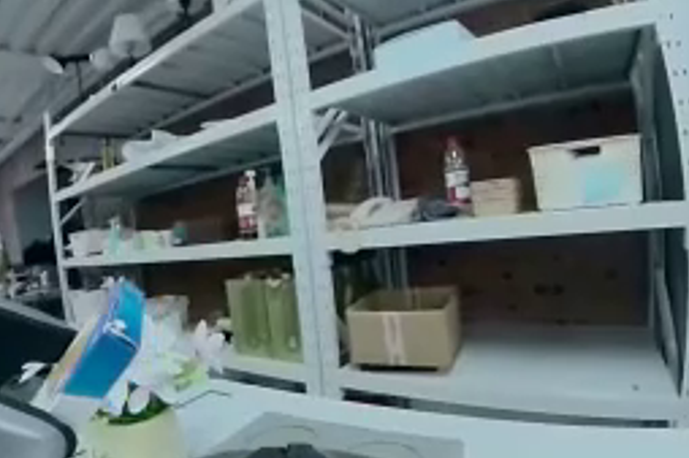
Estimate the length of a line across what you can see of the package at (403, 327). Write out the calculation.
Actual size ≈ 29.9 cm
Edges: (348, 327), (459, 327)
Size in the image = 459 - 348 = 111 px
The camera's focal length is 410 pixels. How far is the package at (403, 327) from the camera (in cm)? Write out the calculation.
Depth = focal length * actual size / size in the image = 410 * 29.9 / 111 = 110.4 cm
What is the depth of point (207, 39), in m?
1.475
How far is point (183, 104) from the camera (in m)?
2.262
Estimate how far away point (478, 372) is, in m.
1.020
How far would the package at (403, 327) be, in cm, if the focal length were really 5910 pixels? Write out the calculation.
Depth = focal length * actual size / size in the image = 5910 * 29.9 / 111 = 1592.0 cm
